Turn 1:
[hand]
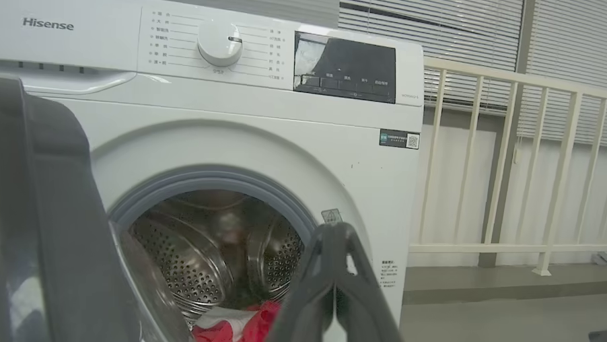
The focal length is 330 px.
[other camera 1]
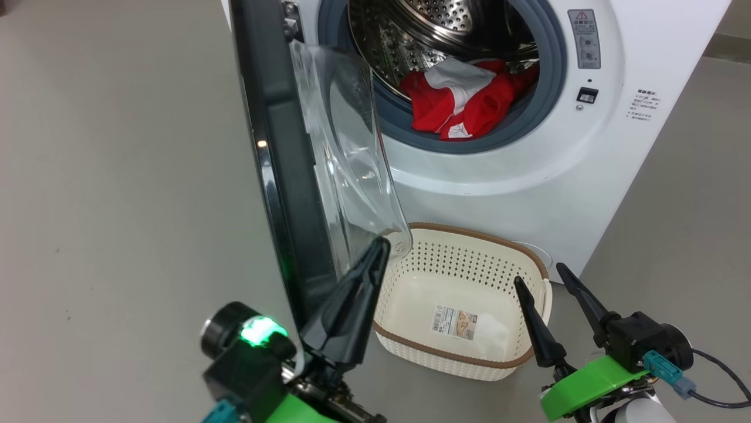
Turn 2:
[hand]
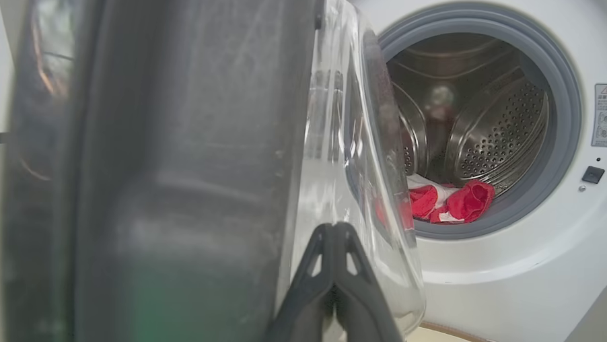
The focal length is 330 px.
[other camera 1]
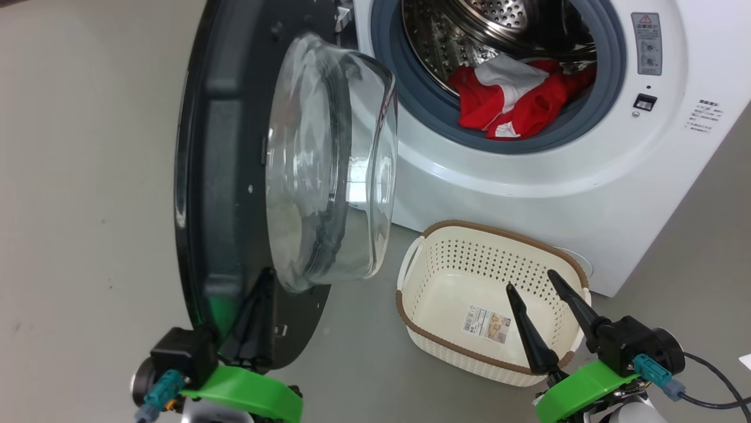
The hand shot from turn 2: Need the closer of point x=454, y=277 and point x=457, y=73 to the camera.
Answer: point x=454, y=277
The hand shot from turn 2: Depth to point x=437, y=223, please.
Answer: 52.3 cm
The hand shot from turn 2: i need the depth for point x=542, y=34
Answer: 38.7 cm
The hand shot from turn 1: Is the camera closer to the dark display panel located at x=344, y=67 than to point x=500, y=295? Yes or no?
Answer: yes
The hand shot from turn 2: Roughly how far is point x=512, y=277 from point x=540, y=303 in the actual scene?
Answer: 7.0 cm
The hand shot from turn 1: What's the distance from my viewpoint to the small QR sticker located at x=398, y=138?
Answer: 48.7 cm
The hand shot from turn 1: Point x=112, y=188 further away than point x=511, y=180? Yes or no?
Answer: no
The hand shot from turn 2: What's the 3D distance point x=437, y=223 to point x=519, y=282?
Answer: 16.5 cm
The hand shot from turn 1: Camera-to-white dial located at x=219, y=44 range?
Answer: 42.7 cm
